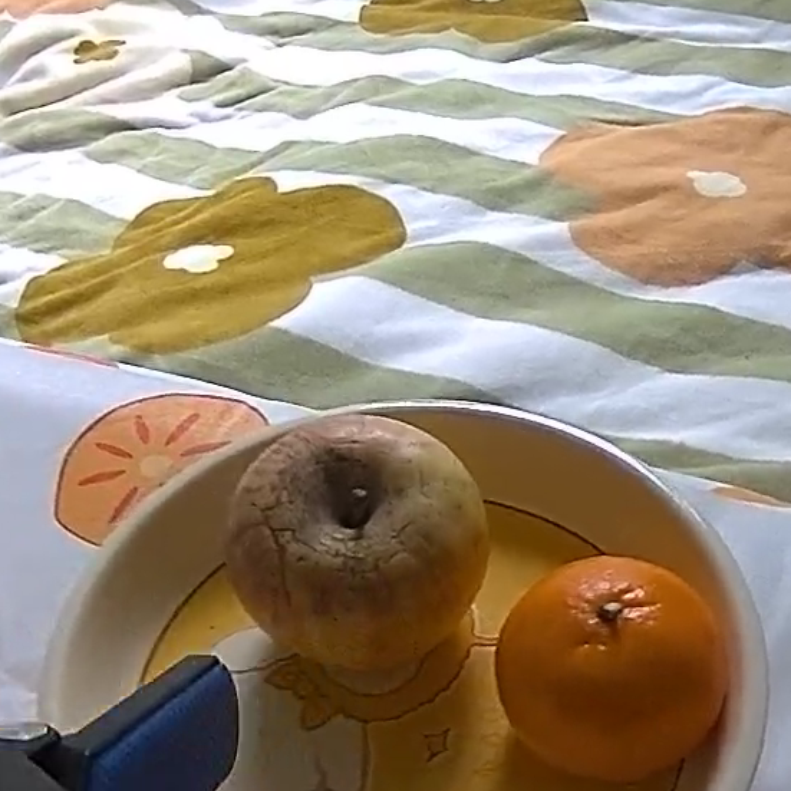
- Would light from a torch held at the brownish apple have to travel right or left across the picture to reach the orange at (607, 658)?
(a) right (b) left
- (a) right
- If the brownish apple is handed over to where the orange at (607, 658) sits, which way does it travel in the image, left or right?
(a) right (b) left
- (a) right
